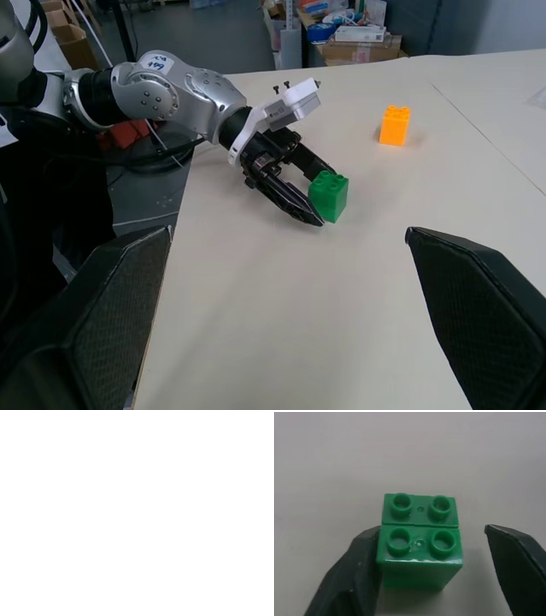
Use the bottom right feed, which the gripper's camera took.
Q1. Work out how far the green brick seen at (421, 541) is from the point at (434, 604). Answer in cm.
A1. About 3.8 centimetres

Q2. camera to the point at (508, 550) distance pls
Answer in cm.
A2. About 7.8 centimetres

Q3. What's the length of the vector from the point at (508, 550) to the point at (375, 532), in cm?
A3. About 5.8 centimetres

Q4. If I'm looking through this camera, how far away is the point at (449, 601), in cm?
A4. About 9.4 centimetres

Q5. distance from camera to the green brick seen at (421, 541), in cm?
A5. About 7.8 centimetres

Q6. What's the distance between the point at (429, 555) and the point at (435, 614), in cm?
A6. About 3.6 centimetres

